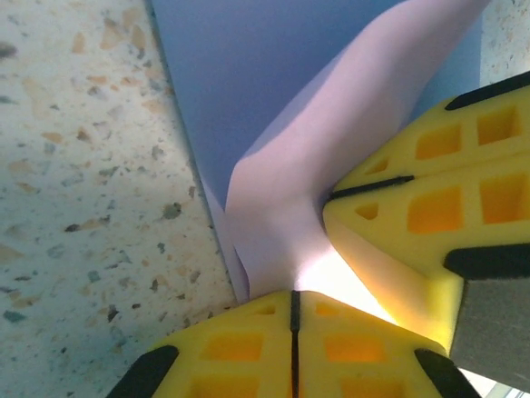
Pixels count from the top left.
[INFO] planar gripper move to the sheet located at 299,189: Right: 0.0 inches / up: 1.3 inches.
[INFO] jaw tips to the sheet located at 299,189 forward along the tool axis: 0.3 inches.
